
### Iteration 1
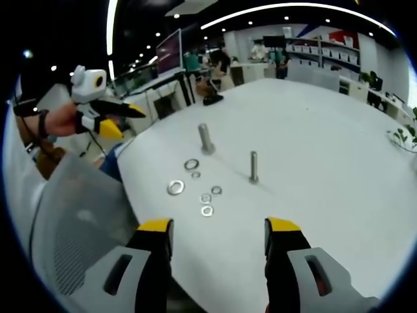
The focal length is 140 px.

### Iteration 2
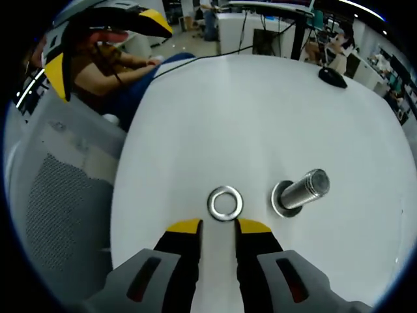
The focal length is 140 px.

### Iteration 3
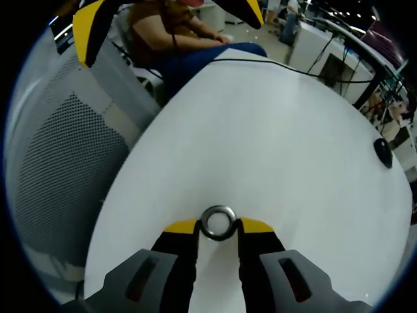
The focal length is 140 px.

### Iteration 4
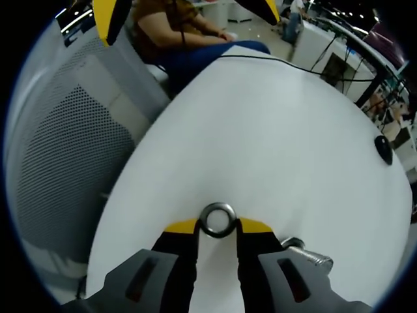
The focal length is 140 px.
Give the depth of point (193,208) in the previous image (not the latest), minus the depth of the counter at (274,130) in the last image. -0.1 feet
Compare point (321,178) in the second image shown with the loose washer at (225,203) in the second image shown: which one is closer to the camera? point (321,178) in the second image shown
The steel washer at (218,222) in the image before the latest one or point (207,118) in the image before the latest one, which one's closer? the steel washer at (218,222) in the image before the latest one
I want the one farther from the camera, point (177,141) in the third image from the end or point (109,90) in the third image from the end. point (109,90) in the third image from the end
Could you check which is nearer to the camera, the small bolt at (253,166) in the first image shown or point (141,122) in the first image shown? the small bolt at (253,166) in the first image shown
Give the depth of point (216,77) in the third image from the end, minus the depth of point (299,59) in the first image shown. -7.6 feet
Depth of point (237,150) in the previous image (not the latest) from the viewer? 0.5 feet
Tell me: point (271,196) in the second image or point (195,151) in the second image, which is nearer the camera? point (271,196) in the second image
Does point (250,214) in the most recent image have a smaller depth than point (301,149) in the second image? yes
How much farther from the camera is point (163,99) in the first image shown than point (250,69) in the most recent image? 6.3 feet
